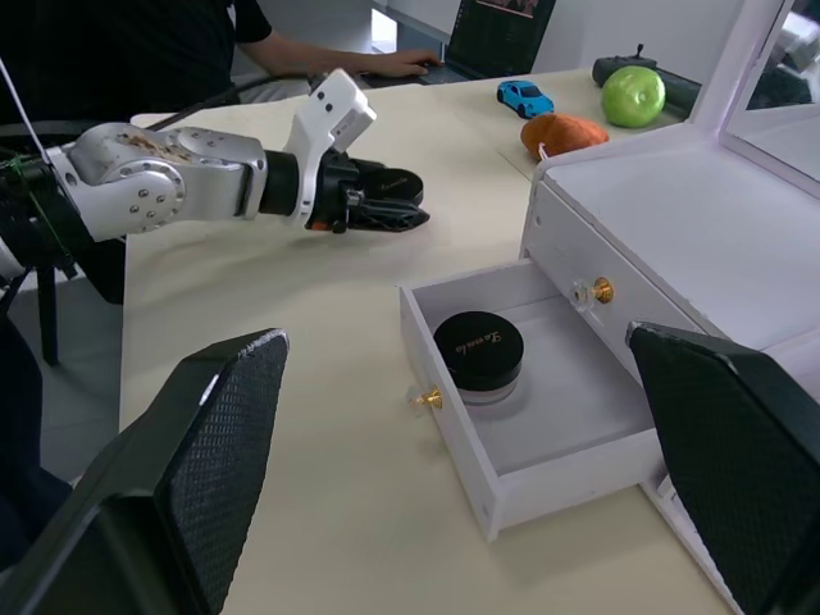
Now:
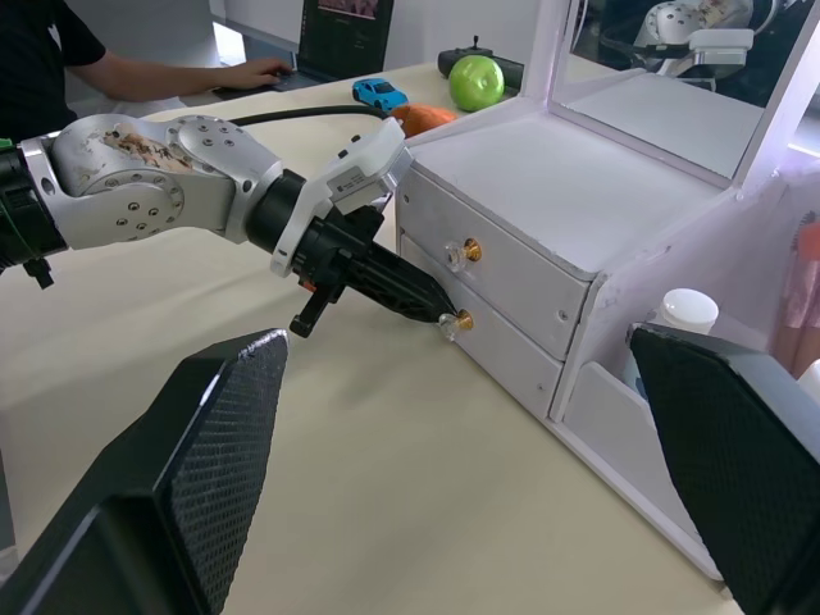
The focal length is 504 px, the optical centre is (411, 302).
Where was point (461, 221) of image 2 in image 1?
[596, 256]
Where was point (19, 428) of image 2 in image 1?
[138, 379]
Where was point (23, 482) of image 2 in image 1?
hidden
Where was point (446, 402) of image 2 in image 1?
[541, 446]
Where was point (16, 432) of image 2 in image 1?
[134, 382]
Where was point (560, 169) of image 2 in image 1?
[725, 215]
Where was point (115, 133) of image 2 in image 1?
moved
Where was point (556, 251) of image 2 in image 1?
[707, 315]
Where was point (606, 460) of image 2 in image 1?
hidden
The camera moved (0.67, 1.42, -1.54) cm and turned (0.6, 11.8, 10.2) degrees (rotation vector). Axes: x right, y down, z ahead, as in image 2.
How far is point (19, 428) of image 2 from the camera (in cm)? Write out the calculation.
Same point in image 1: (138, 379)
Lens distortion: small
With the camera's turn undone = (138, 379) rotated by (-0.6, -11.8, -10.2) degrees = (7, 461)
Shift in y = 461 − 428 = 33 px
Pixels from centre = 461 − 302 = 159 px
Depth = (focal length × move down − pixels from centre × move ahead) ÷ shift = (504 × 1.42 − 159 × (-1.54)) ÷ 33 = (715.68 − (-244.86)) ÷ 33 = 960.54 ÷ 33 = 29.1 cm
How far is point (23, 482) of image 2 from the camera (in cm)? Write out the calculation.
Same point in image 1: hidden, so can't triangulate
Estimated depth ≈ 26.9 cm
